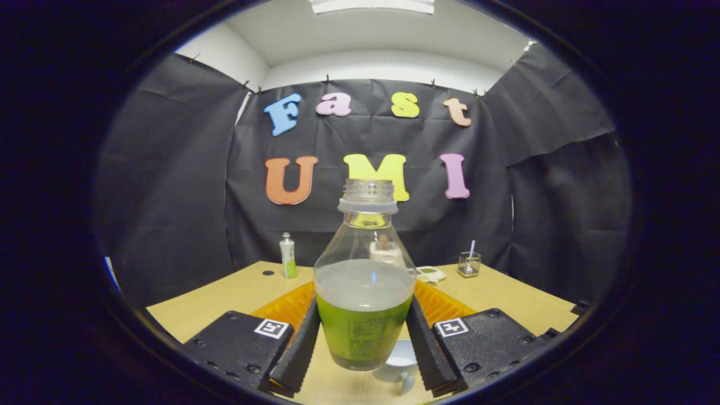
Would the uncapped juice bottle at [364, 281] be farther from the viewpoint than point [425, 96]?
no
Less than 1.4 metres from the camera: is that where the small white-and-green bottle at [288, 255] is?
yes
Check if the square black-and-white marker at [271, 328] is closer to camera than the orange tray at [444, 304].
yes
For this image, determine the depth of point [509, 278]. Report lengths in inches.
18.9
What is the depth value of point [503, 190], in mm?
903
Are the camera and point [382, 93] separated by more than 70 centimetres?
yes
